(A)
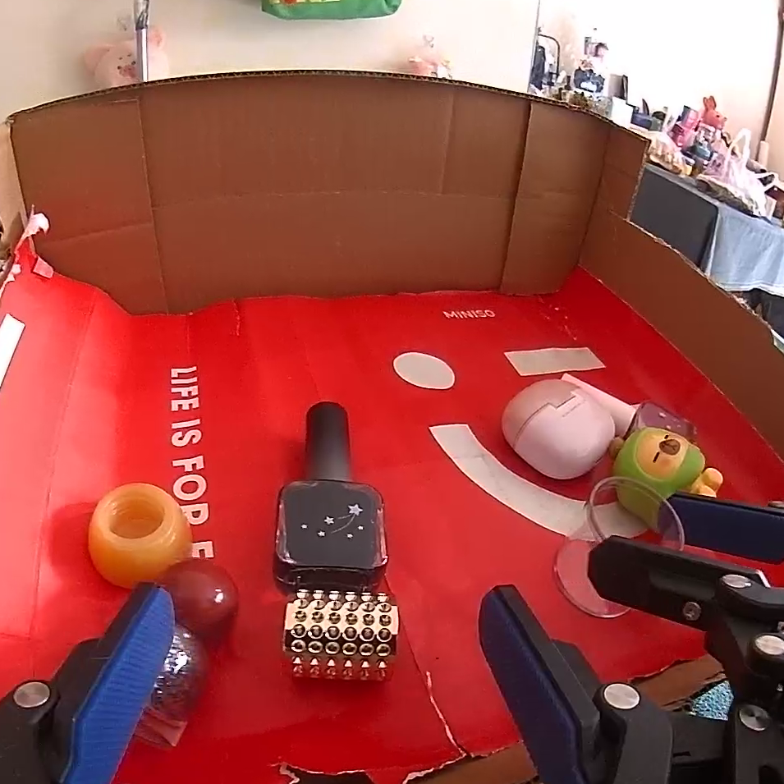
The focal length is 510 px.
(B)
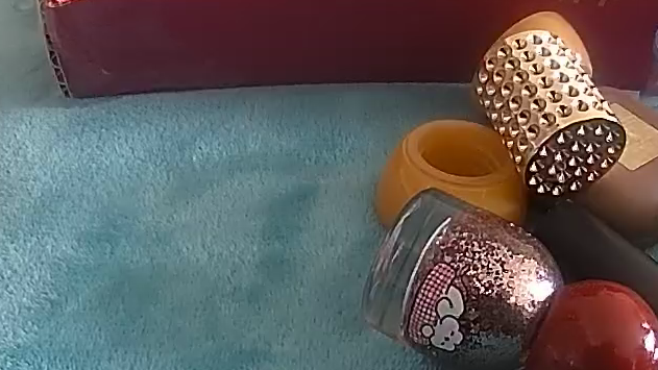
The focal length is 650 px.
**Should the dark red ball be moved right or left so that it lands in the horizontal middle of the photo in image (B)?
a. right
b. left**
b

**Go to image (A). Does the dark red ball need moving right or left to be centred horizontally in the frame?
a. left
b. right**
b

